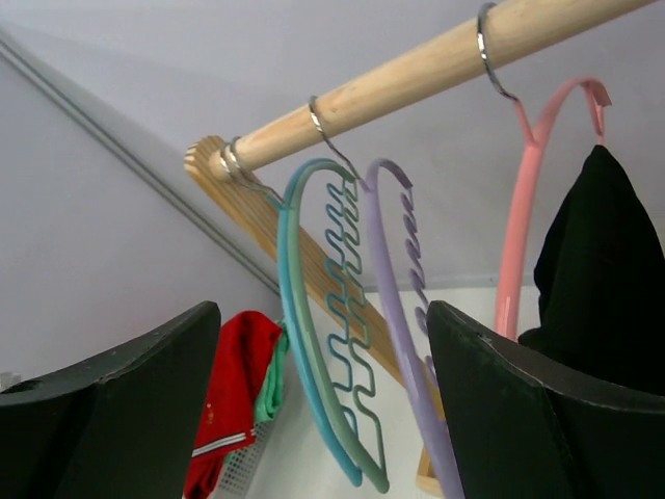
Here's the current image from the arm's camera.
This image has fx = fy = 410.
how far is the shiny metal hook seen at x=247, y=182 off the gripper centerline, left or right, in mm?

left: 72 millimetres

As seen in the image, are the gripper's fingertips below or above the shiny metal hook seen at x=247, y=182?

below

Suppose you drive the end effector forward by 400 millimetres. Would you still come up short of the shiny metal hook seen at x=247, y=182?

no

